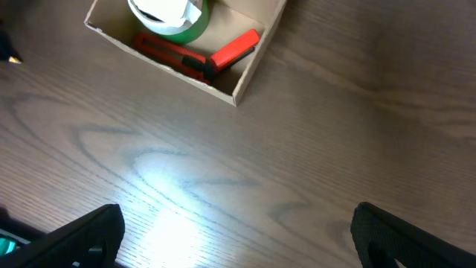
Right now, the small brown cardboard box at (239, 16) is 341 mm from the gripper tips.
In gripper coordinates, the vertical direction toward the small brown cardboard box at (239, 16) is up.
